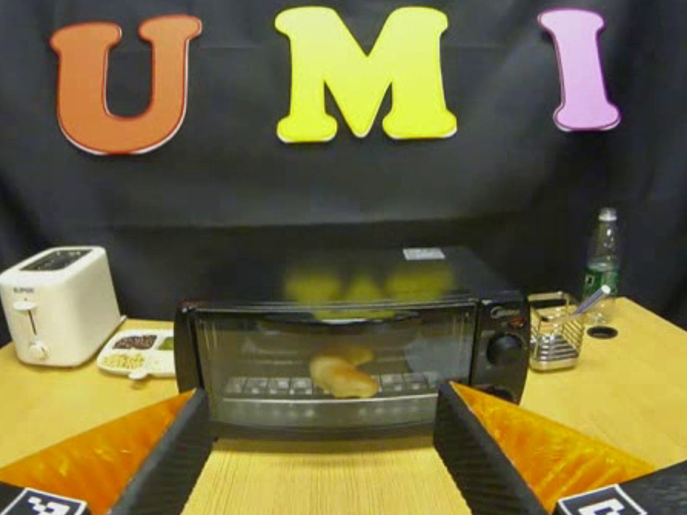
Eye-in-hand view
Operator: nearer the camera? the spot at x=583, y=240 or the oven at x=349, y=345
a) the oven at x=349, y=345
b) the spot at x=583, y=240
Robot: a)
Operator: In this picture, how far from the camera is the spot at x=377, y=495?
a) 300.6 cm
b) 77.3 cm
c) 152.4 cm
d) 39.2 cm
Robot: d)
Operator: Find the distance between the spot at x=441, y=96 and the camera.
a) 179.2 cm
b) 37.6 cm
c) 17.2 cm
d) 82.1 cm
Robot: d)
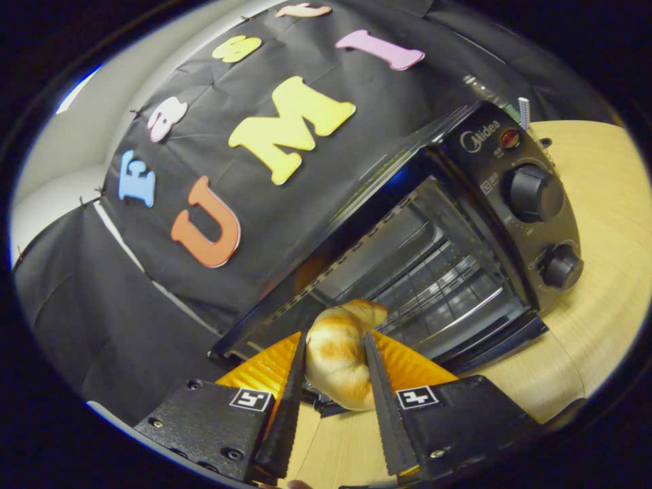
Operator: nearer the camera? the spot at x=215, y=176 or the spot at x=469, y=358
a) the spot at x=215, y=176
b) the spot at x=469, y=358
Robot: b)
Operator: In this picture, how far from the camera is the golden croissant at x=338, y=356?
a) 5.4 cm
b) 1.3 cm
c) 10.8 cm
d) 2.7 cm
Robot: c)
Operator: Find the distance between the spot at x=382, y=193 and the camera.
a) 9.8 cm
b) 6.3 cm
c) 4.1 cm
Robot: a)
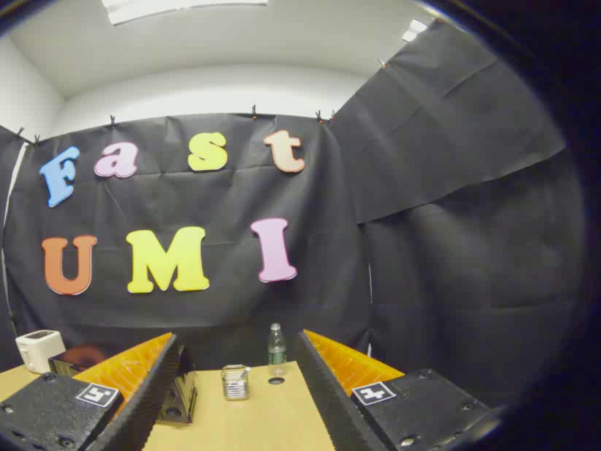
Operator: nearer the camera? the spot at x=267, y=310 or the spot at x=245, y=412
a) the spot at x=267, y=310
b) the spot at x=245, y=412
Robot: b)
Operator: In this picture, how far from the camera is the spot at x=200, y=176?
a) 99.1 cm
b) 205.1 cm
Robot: a)
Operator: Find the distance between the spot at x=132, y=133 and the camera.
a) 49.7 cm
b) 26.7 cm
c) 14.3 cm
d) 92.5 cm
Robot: d)
